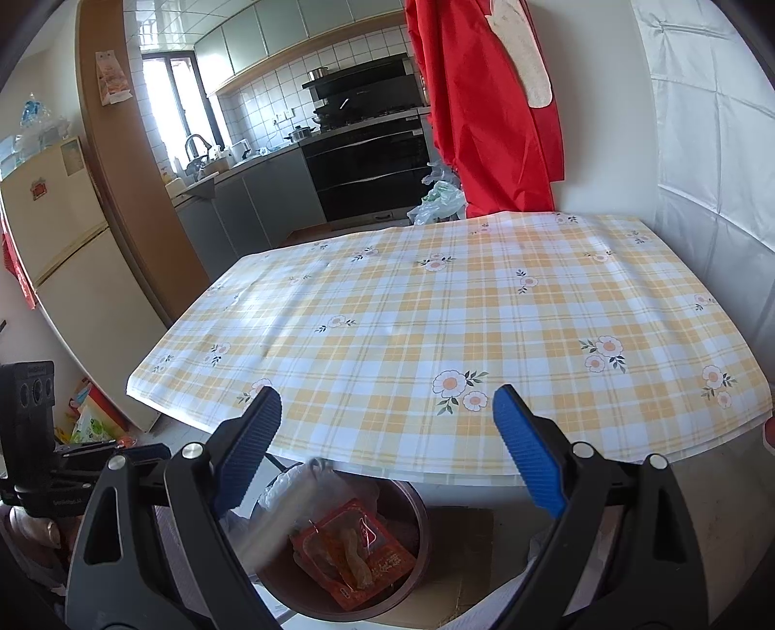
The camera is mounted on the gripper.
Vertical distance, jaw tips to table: 17.2 cm
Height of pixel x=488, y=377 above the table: 0.0 cm
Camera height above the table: 27.6 cm
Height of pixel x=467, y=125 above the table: 22.8 cm
